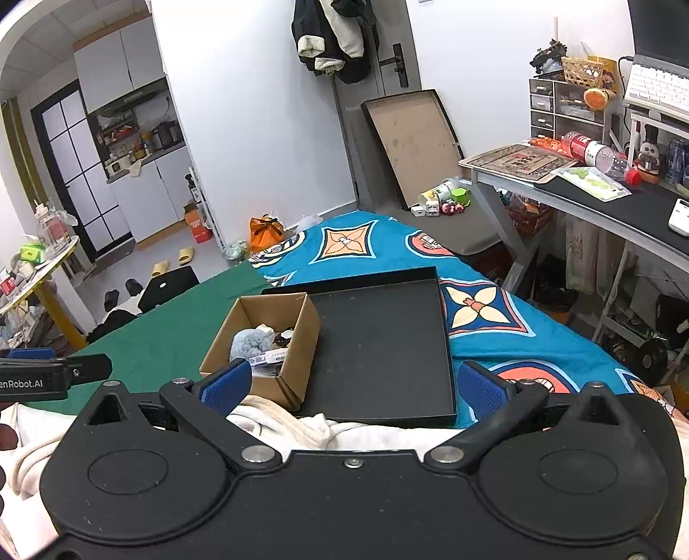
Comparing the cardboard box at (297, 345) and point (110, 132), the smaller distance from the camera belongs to the cardboard box at (297, 345).
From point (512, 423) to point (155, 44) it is 332.6 cm.
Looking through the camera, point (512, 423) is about 6.6 cm away.
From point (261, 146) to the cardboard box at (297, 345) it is 152.6 cm.
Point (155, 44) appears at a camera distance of 183.1 cm.
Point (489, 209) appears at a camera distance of 69.2 cm.
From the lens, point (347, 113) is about 98.7 cm away.
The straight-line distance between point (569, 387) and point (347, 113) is 101.4 cm.
